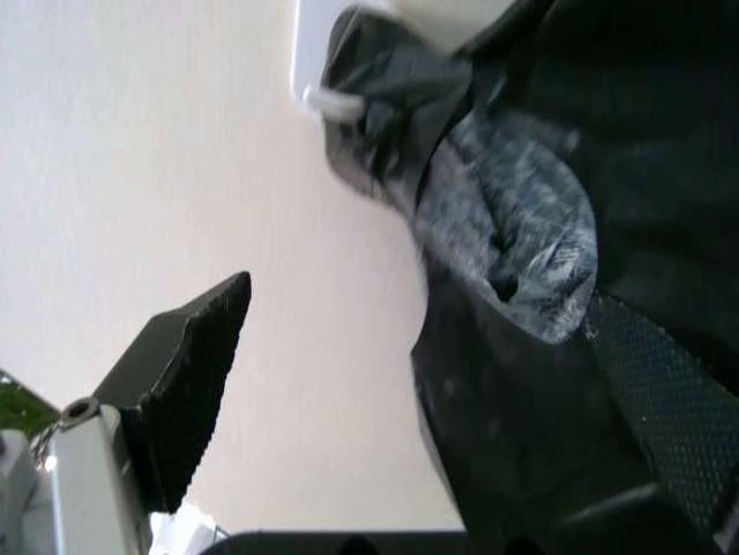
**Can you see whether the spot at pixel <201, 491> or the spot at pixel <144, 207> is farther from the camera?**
the spot at pixel <201, 491>

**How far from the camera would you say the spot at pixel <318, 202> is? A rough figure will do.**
About 22 cm from the camera.

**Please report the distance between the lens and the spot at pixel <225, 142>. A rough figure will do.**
23 cm, roughly.

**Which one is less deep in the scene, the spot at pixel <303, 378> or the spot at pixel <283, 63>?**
It's the spot at pixel <283, 63>.

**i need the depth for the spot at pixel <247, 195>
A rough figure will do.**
24 cm, roughly.

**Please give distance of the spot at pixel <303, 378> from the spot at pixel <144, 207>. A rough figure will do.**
They're about 16 cm apart.

